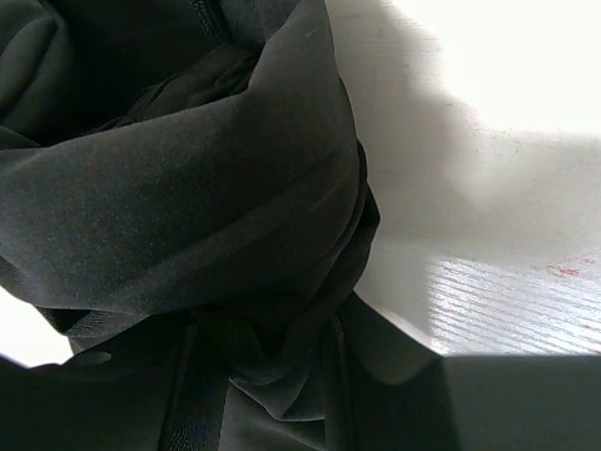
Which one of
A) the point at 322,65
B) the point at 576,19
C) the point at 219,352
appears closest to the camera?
the point at 576,19

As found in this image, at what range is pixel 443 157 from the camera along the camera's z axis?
93mm

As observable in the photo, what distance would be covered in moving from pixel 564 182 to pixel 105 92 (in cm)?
10.9

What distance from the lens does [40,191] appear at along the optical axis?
0.089 metres

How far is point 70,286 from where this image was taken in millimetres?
96

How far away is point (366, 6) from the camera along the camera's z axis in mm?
84

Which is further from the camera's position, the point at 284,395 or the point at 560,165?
the point at 284,395

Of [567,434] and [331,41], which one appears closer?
[567,434]

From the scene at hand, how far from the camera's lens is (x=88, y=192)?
85 millimetres

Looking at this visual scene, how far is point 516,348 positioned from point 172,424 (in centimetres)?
7.8

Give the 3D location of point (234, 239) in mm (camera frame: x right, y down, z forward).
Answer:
(-12, 3, 90)

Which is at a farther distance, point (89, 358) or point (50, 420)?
point (89, 358)

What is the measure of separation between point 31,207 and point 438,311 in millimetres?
94

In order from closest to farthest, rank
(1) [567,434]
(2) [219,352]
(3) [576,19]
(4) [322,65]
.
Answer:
(1) [567,434]
(3) [576,19]
(4) [322,65]
(2) [219,352]

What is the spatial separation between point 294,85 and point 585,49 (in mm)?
43

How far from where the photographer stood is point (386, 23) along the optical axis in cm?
8.3

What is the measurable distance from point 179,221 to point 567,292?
0.073 metres

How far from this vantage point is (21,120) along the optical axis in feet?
0.400

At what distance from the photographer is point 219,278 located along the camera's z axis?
94mm

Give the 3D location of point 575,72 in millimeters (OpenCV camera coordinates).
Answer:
(38, -21, 67)

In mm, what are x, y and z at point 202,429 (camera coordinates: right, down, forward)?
(-20, 41, 99)

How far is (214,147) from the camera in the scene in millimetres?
81
